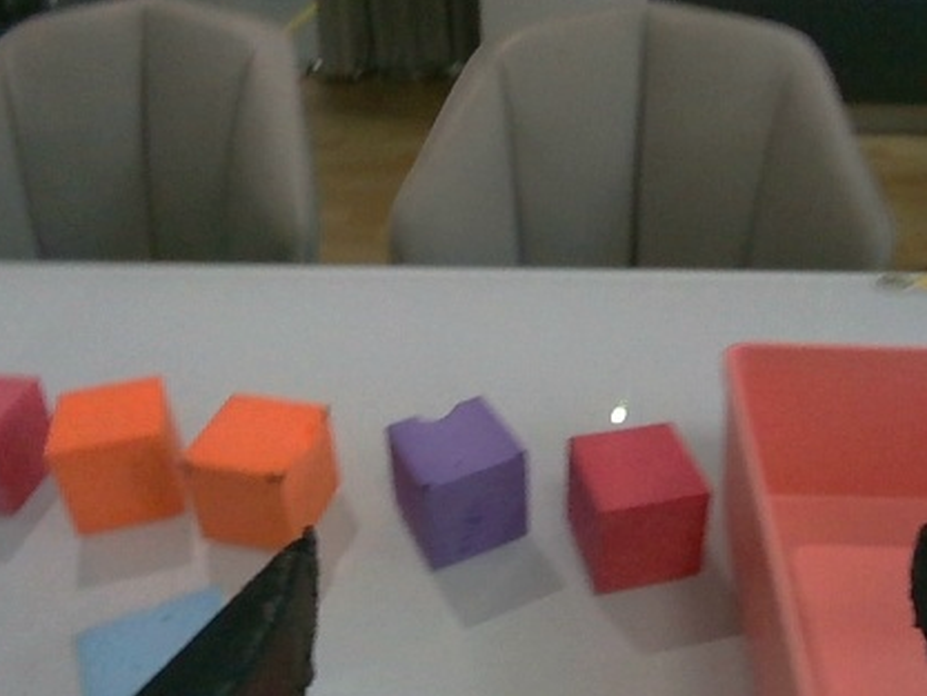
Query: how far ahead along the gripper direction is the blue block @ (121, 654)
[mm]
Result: 192
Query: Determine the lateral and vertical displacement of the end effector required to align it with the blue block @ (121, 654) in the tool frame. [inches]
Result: left by 7, then down by 9
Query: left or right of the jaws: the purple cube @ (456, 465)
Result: left
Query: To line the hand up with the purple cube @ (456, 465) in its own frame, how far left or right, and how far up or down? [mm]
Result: left by 34, then down by 209
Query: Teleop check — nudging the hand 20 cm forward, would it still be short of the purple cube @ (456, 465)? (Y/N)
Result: Y
